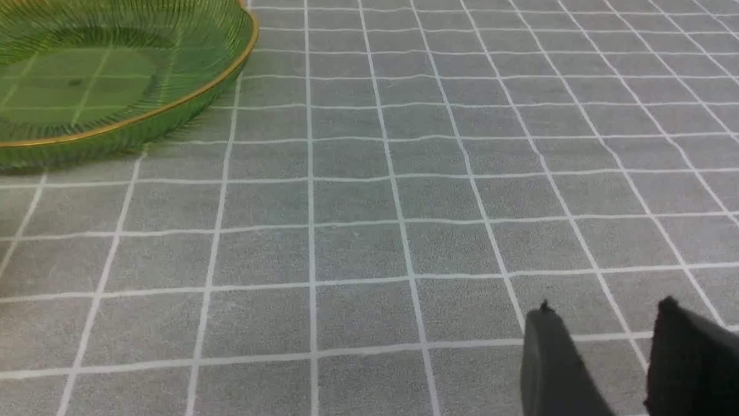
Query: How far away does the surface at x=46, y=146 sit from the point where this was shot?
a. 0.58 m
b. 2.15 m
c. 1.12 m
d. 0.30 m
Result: d
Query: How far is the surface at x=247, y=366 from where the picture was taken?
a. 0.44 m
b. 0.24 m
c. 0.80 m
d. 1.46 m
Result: b
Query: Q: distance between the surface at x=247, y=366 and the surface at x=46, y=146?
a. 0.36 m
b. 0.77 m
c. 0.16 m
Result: c
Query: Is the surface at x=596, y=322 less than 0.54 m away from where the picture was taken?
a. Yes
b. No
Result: a
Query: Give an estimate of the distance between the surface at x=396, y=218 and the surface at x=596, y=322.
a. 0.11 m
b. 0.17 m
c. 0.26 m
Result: a
